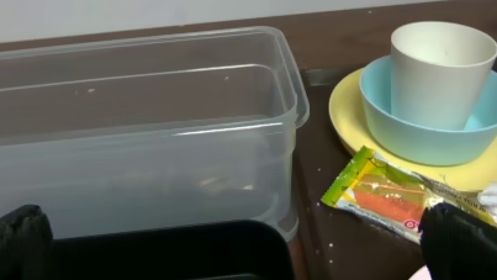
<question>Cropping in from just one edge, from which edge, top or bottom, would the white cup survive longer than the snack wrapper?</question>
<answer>Bottom.</answer>
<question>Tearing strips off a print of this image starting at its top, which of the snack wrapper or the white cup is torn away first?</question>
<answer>The white cup.</answer>
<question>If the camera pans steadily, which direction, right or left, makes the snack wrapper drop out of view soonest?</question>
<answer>Left.</answer>
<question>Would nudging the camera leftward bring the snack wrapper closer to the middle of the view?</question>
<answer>No.</answer>
